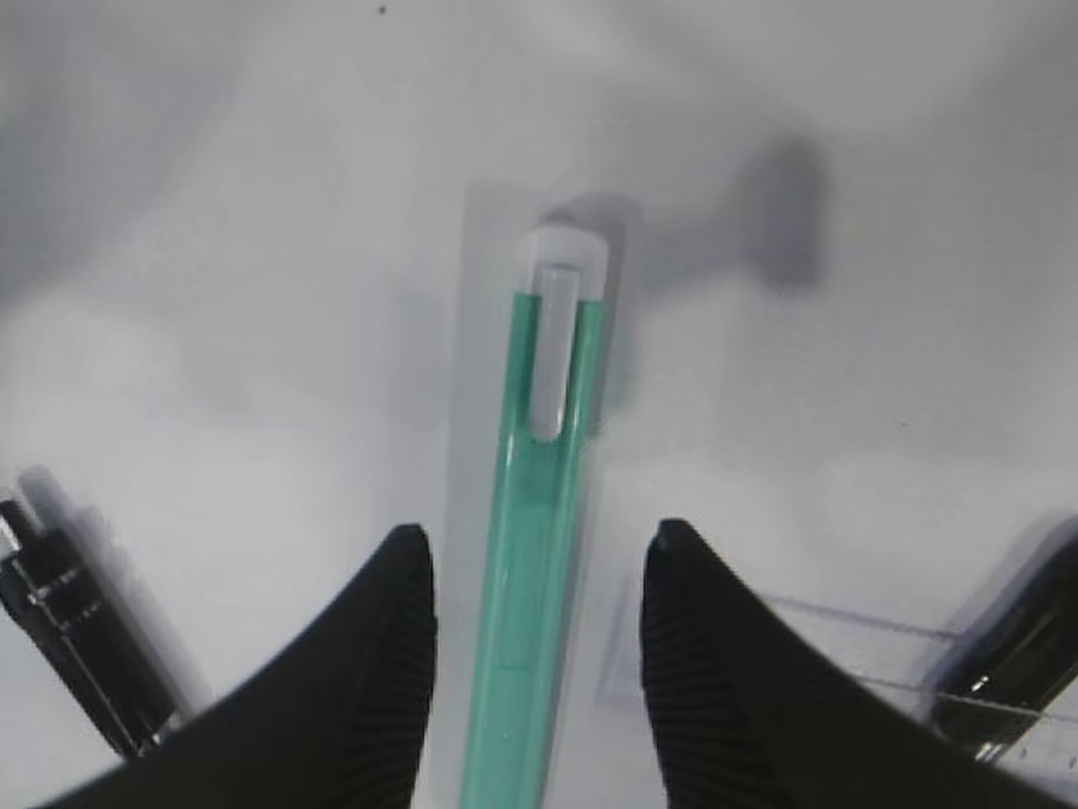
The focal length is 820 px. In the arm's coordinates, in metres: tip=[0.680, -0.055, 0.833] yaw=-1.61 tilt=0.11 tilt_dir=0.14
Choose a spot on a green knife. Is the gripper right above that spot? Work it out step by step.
Green knife: at (536, 558)
Where the gripper would land: (534, 469)
Gap right in the picture: about 0.000 m
Gap up in the picture: about -0.018 m
Picture right, in the arm's axes = (cos(yaw), sin(yaw)) = (cos(-1.61), sin(-1.61)) = (-0.039, -0.999)
Picture up, in the arm's axes = (-sin(yaw), cos(yaw)) = (0.999, -0.039)
Move = gap right * picture right + gap up * picture up = 0.000 * (-0.039, -0.999) + (-0.018) * (0.999, -0.039) = (-0.018, 0.001) m
Target = tip + move = (0.680, -0.055) + (-0.018, 0.001) = (0.662, -0.054) m
Distance to move = sqrt((-0.018)^2 + 0.001^2) = 0.018 m
Lined up (within 0.02 m)? 0.018 < 0.02, so yes
